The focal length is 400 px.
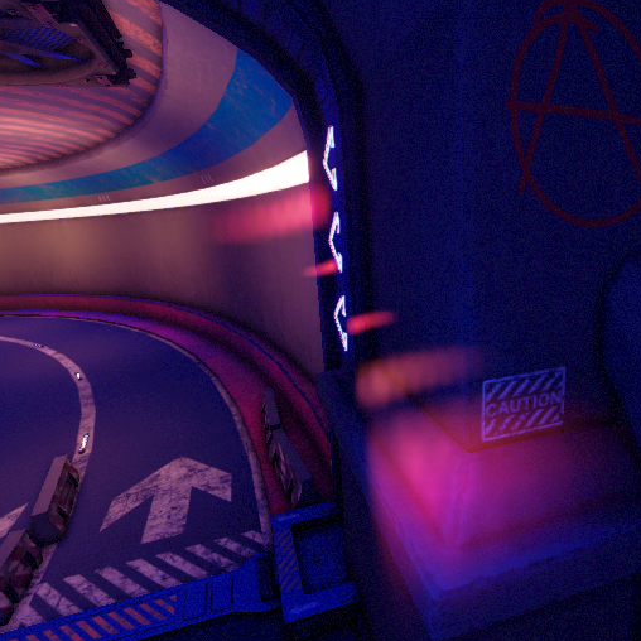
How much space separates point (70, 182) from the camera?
30.0m

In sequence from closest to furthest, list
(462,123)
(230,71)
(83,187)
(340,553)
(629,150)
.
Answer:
(462,123) < (629,150) < (340,553) < (230,71) < (83,187)

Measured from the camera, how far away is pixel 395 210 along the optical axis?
4.50 m

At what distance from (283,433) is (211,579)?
3.81 m

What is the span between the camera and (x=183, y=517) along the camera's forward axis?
33.6 feet

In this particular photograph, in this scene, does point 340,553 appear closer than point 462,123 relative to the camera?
No

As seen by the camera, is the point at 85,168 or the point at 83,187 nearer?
the point at 85,168

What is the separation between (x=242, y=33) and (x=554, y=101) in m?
5.61

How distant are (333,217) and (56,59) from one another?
9806 mm

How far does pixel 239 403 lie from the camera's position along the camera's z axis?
15565 mm

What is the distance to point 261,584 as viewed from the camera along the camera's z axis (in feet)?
26.3

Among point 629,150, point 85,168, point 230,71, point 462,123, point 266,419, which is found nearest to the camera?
point 462,123

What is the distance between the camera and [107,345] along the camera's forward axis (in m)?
25.0

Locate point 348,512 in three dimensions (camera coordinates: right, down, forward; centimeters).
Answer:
(52, 333, 732)

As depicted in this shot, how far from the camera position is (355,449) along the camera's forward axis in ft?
16.3

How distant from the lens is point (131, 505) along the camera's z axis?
1086cm

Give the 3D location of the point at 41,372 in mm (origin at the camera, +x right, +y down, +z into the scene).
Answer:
(-13851, 2488, 21176)

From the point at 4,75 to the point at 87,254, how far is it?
24816 mm

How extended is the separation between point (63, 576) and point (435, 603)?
900 cm

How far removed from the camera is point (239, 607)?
7.75 m

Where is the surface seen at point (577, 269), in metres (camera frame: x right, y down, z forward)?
(2.33, -0.47, 3.50)

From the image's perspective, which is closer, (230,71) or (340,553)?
(340,553)

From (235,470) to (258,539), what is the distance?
2772 mm
